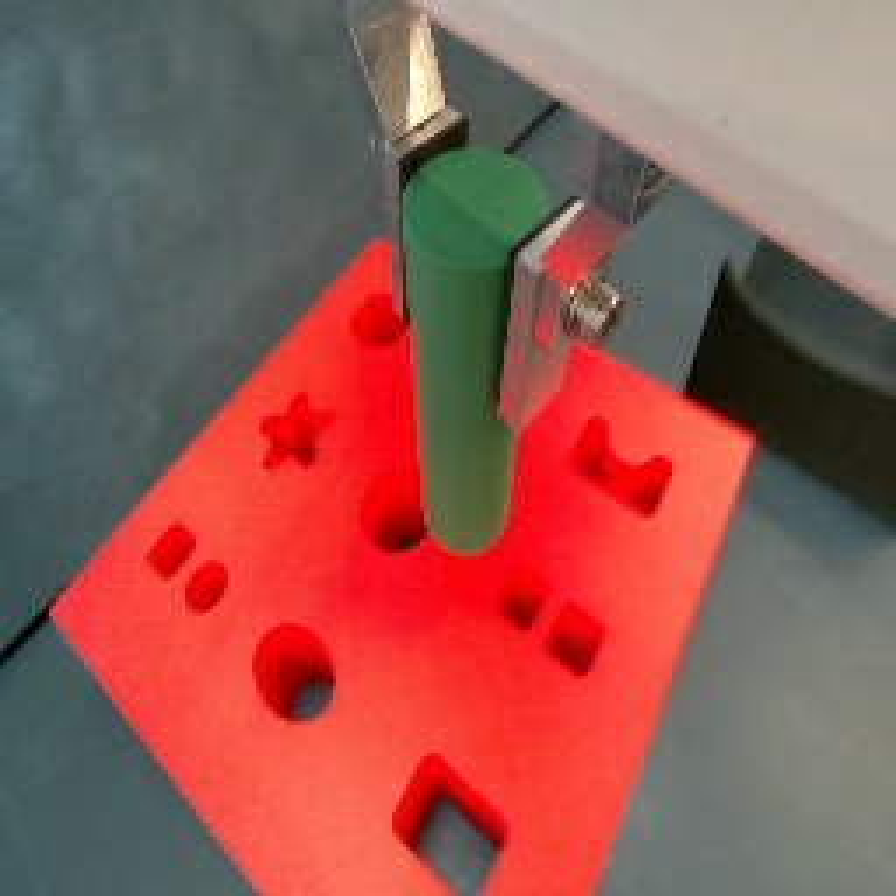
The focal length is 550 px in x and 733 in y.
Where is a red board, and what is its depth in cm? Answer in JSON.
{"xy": [519, 687], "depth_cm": 20.6}
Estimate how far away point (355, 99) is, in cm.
38.6
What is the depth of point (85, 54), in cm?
30.5
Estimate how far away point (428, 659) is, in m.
0.215
